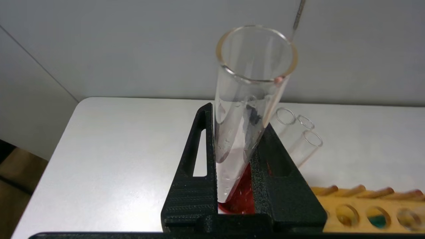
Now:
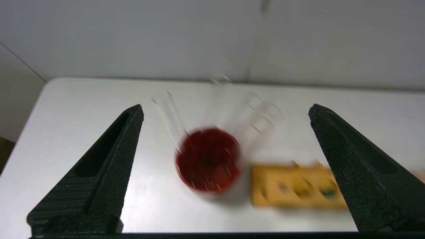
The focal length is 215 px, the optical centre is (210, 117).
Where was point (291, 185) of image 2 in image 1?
[334, 212]
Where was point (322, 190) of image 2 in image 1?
[369, 218]
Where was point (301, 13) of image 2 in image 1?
[334, 30]
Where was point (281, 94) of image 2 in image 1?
[310, 111]
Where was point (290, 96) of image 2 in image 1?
[320, 113]
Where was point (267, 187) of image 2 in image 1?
hidden
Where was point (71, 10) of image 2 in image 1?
[105, 35]
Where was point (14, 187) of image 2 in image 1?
[45, 207]
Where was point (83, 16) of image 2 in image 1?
[116, 40]
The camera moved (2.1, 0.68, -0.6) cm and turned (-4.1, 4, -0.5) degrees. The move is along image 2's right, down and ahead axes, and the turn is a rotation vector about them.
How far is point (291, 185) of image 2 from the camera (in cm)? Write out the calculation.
In image 1: (334, 212)
Lens distortion: small
Corrected for the turn = (334, 212) rotated by (4.1, -4, 0.5) degrees = (311, 192)
Parallax in x = 311 - 291 = 20 px
Pixels from centre = 311 - 210 = 101 px
Depth = (focal length * move right - pixels from centre * move ahead) / parallax = (215 * 2.1 - 101 * (-0.6)) / 20 = (451.5 - (-60.6)) / 20 = 512.1 / 20 = 25.6 cm
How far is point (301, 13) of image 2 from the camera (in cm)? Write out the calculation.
In image 1: (334, 30)
Lens distortion: small
Corrected for the turn = (334, 30) rotated by (4.1, -4, 0.5) degrees = (319, 16)
Parallax in x = 319 - 301 = 18 px
Pixels from centre = 319 - 210 = 109 px
Depth = (focal length * move right - pixels from centre * move ahead) / parallax = (215 * 2.1 - 109 * (-0.6)) / 18 = (451.5 - (-65.4)) / 18 = 516.9 / 18 = 28.7 cm
